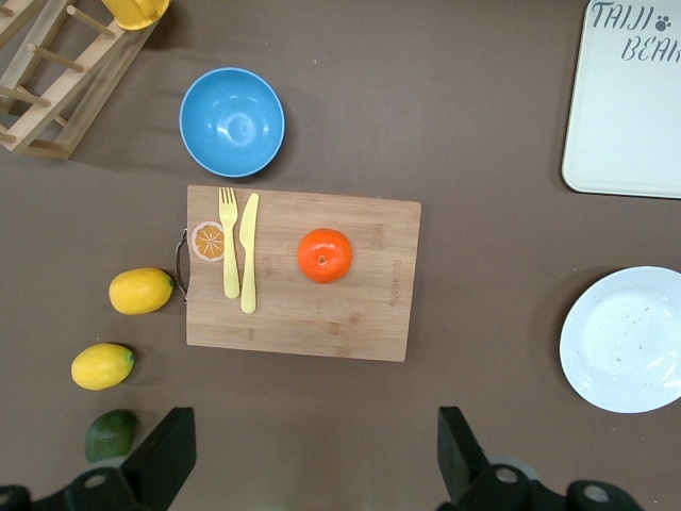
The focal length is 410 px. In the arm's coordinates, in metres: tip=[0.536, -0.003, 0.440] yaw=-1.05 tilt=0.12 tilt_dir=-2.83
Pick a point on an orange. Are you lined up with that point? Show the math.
Orange: pixel (325, 249)
Spot straight below the gripper: (343, 247)
Offset right in the picture ~ -0.023 m
Offset up in the picture ~ 0.000 m
Picture right, in the arm's axes = (cos(yaw), sin(yaw)) = (cos(-1.05), sin(-1.05)) = (0.498, -0.867)
Picture up, in the arm's axes = (-sin(yaw), cos(yaw)) = (0.867, 0.498)
Move = offset right * picture right + offset up * picture up = -0.023 * (0.498, -0.867) + 0.000 * (0.867, 0.498) = (-0.011, 0.020) m
New position = tip + move = (0.536, -0.003) + (-0.011, 0.020) = (0.525, 0.017) m
Distance to move = sqrt((-0.011)**2 + 0.020**2) = 0.023 m
Lined up (within 0.02 m)? 0.023 >= 0.02, so no
